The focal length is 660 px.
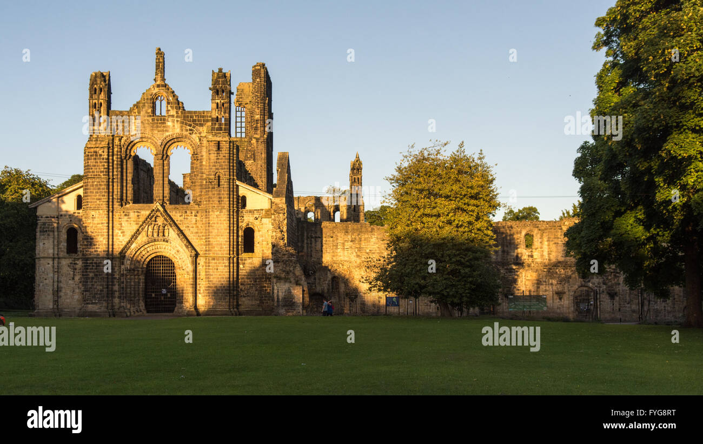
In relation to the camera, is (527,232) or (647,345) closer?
(647,345)

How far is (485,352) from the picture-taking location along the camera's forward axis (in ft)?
52.0

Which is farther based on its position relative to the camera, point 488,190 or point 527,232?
point 527,232

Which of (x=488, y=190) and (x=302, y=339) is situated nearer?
(x=302, y=339)

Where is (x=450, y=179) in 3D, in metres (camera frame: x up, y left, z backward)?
(2.21, -5.18, -34.91)

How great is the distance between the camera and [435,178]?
115ft

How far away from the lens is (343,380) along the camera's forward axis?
36.1 ft

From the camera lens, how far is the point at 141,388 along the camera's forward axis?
407 inches

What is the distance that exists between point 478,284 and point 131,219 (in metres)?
20.8

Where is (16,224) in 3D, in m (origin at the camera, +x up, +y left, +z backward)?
(-0.15, 23.72, -47.06)

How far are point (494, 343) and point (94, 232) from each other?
94.0 ft

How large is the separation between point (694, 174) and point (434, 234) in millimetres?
16005

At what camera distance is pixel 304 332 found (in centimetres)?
2239

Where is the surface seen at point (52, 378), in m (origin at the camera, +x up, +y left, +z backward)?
(-2.69, 5.12, -11.39)

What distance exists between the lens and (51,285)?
39.1 metres

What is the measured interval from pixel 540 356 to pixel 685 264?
12684mm

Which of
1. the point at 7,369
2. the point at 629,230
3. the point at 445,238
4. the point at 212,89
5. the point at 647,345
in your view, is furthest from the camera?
the point at 212,89

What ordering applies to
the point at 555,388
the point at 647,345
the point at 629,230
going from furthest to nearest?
the point at 629,230
the point at 647,345
the point at 555,388

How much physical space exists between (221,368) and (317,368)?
185 cm

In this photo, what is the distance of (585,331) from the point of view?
79.5 ft

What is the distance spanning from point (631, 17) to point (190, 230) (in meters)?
26.6

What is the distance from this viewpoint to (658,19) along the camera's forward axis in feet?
70.1
